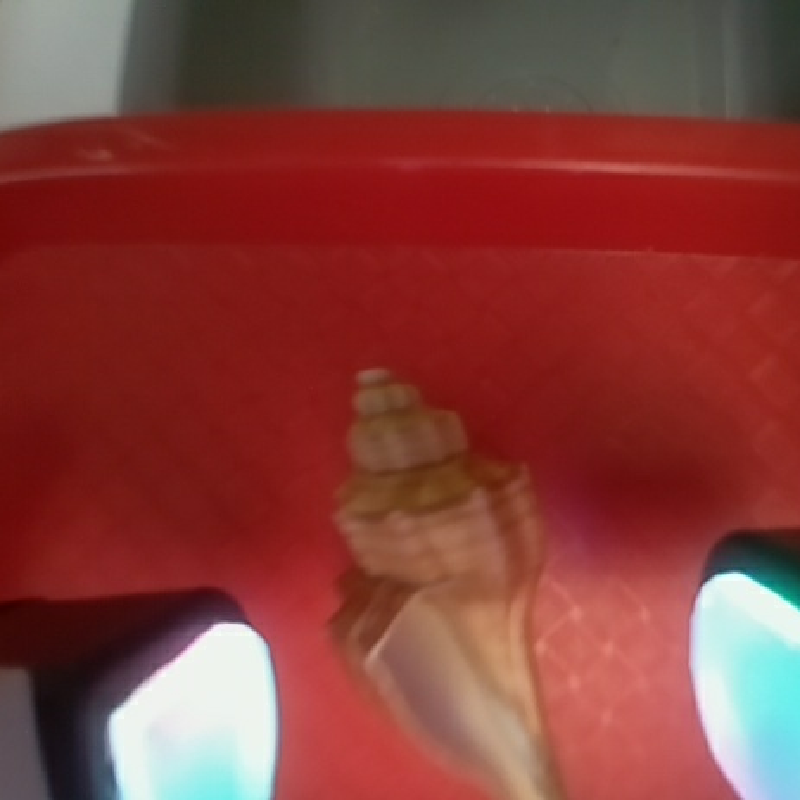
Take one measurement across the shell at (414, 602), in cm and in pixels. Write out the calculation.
Real span ≈ 2.6 cm
Opposite edges: (337, 610), (535, 591)
Span in pixels = √((535 − 337)² + (610 − 591)²) = 199 px
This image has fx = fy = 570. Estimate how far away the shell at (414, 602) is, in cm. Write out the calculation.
Depth = focal length × real span / span in pixels = 570 × 2.6 / 199 = 7.4 cm
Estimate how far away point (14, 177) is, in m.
0.089
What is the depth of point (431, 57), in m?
0.157
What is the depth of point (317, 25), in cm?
15.3
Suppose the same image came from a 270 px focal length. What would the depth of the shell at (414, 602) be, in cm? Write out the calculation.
Depth = focal length × real span / span in pixels = 270 × 2.6 / 199 = 3.5 cm
